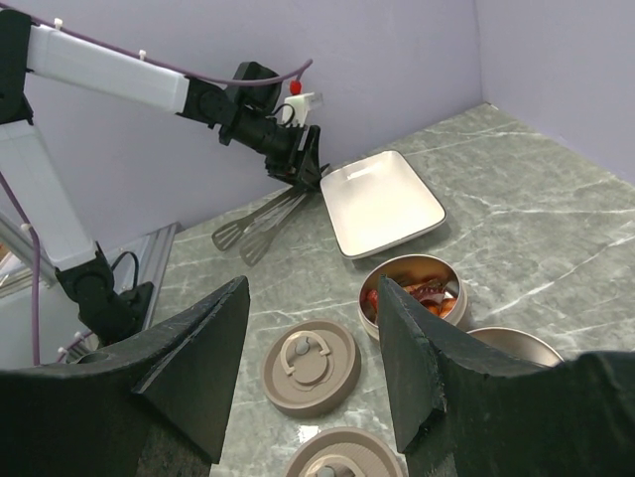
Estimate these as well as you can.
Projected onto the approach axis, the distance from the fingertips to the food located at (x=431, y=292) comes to 14.0 cm.
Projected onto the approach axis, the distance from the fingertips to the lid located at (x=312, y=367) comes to 8.3 cm.
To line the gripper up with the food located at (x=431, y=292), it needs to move 11.8 cm to the right.
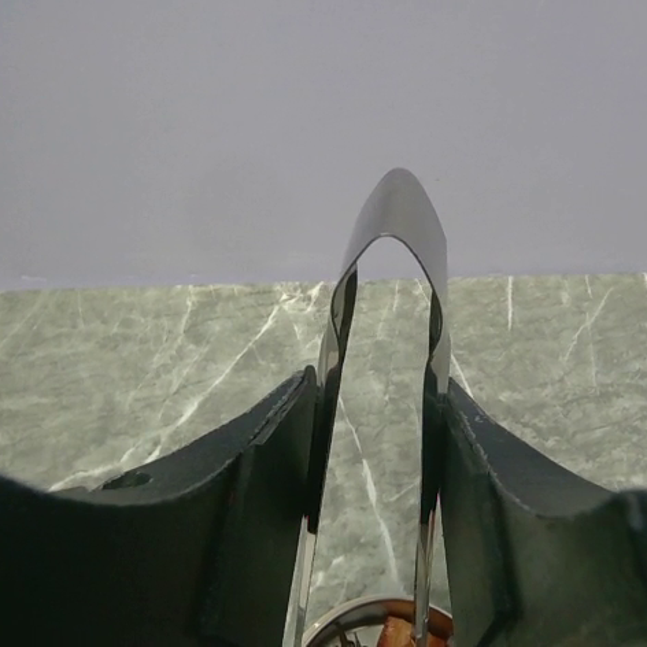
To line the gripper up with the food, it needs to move 0.8 cm to the right.
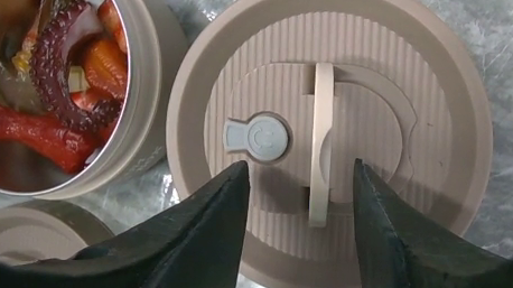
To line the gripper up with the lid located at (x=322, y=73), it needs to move 0.8 cm to the right.
